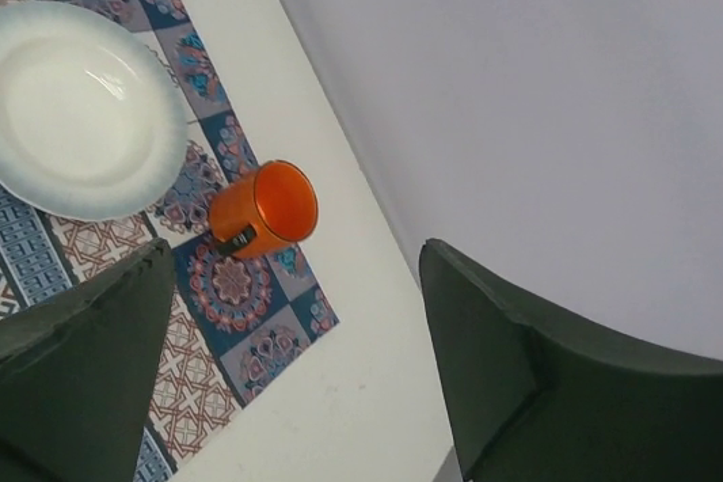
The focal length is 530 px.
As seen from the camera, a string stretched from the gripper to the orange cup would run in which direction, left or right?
left

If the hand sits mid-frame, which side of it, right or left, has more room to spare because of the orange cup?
right

